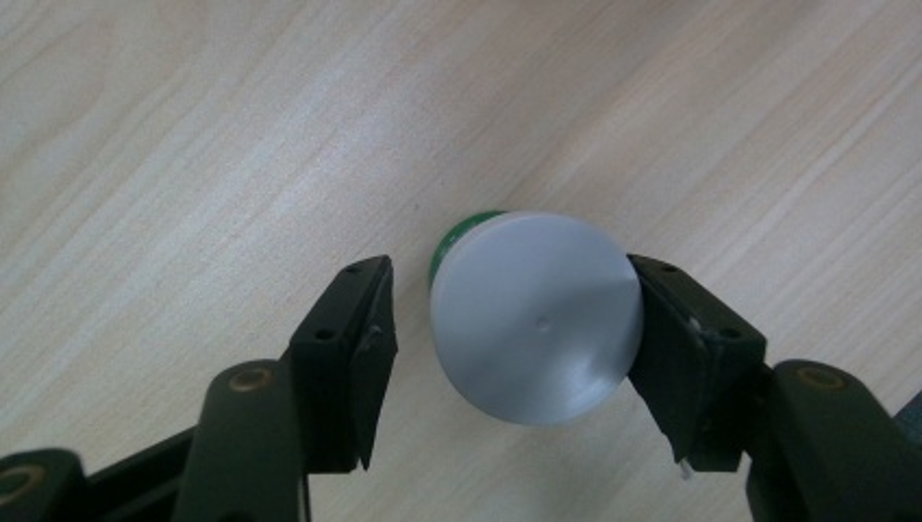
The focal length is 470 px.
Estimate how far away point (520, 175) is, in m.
0.138
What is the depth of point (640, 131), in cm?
14.0
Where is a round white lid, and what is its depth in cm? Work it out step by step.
Location: (531, 316)
Edge pixels: (537, 212), (537, 423)
Span in pixels = 423 - 212 = 211 px
Physical span: about 4.0 cm
Depth = focal length * physical span / span in pixels = 470 * 4.0 / 211 = 8.9 cm
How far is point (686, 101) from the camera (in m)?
0.140
